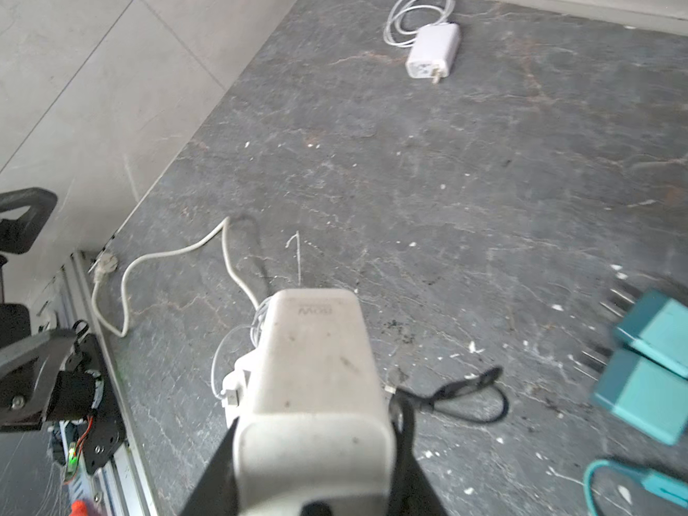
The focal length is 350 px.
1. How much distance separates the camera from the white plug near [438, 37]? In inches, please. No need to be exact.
About 17 in.
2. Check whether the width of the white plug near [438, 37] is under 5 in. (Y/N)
Y.
